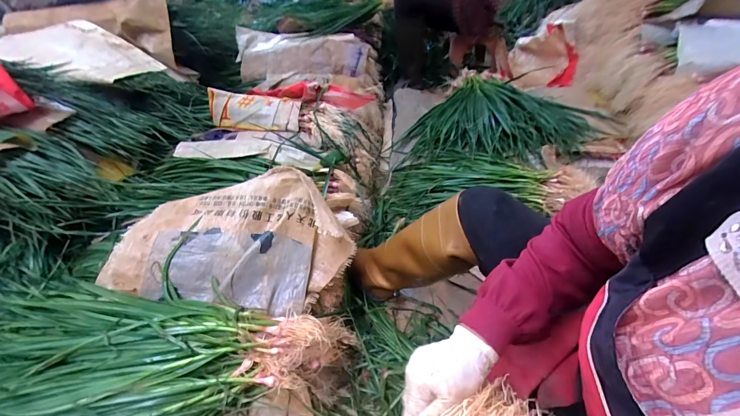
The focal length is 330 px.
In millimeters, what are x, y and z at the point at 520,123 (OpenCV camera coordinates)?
(559, -314, 1230)

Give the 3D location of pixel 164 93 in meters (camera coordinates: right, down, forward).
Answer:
(-0.619, -0.344, 0.995)

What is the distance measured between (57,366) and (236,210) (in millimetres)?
356

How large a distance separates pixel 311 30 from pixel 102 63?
942 mm

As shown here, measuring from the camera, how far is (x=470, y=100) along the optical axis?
4.539ft

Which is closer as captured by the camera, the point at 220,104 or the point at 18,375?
the point at 18,375

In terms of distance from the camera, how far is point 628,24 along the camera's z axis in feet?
4.350

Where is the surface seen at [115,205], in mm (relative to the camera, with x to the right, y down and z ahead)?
(-562, -6, 730)

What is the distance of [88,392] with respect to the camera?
1.578 feet

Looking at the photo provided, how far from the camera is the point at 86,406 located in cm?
46.6

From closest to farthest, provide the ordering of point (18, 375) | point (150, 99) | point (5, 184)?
point (18, 375) → point (5, 184) → point (150, 99)

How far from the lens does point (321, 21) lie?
160.5 centimetres

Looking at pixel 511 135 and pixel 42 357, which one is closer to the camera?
pixel 42 357

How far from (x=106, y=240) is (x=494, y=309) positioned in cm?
78.4

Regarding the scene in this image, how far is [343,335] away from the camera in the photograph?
677mm

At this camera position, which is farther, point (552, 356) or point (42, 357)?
point (42, 357)

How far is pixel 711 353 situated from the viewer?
183 millimetres

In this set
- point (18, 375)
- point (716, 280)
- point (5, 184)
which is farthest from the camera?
point (5, 184)

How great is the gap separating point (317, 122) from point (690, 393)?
0.958 metres

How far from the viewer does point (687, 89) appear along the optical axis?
103.1 centimetres

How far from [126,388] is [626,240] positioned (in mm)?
657

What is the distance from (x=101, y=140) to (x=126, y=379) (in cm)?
64.5

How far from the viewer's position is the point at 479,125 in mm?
1290
